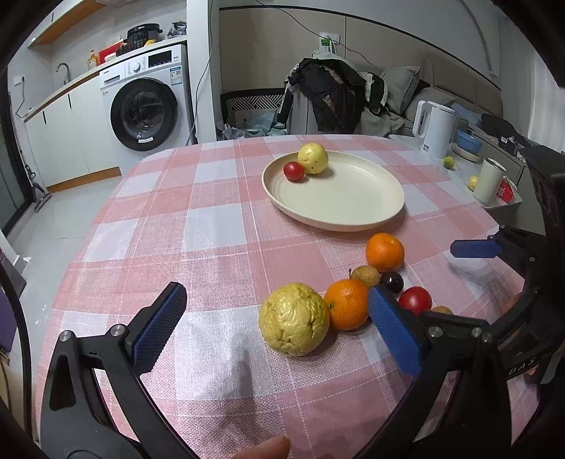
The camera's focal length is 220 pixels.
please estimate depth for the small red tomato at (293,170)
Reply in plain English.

Depth: 12.0 in.

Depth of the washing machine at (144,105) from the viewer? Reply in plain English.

Roughly 43.9 in.

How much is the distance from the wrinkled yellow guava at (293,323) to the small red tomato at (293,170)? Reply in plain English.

roughly 9.1 in

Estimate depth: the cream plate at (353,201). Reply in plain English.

About 11.0 in.

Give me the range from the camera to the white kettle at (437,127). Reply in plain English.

The camera is 24.9 in from the white kettle at (437,127).

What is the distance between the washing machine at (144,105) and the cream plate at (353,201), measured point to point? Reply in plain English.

Roughly 58.8 in in a straight line.

